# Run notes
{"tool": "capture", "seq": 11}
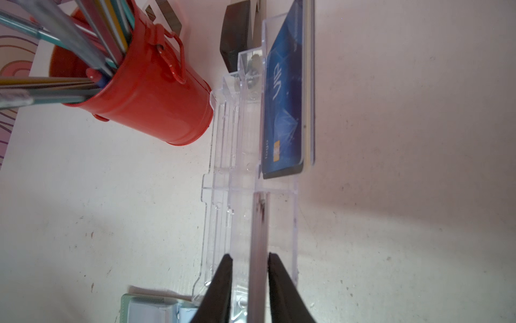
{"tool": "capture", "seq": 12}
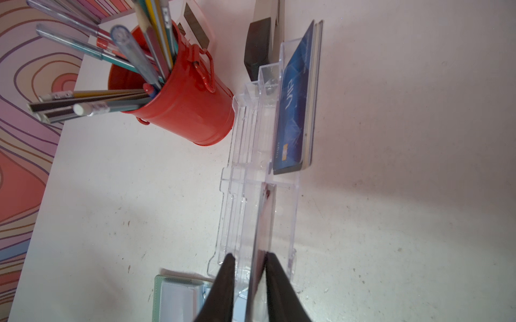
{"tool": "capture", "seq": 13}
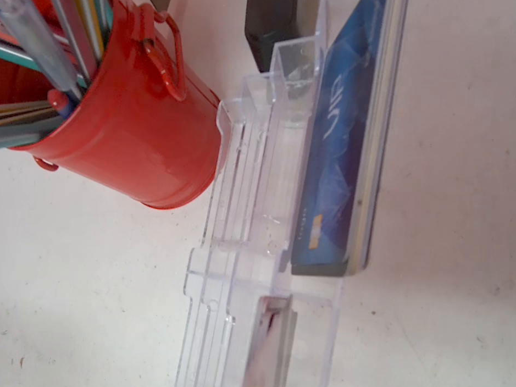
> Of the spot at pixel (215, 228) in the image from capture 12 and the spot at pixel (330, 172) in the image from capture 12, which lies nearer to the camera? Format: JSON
{"value": "spot at pixel (330, 172) in the image from capture 12"}
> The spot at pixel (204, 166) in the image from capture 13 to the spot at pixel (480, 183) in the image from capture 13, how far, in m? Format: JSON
{"value_m": 0.150}
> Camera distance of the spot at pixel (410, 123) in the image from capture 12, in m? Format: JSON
{"value_m": 0.177}
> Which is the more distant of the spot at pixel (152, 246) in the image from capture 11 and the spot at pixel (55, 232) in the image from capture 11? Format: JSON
{"value": "spot at pixel (55, 232) in the image from capture 11"}
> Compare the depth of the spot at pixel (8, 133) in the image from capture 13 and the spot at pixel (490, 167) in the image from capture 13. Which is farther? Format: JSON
{"value": "spot at pixel (490, 167) in the image from capture 13"}
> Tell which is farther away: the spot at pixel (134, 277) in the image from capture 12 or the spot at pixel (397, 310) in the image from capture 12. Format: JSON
{"value": "spot at pixel (134, 277) in the image from capture 12"}
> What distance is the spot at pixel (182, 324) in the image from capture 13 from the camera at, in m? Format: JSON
{"value_m": 0.234}
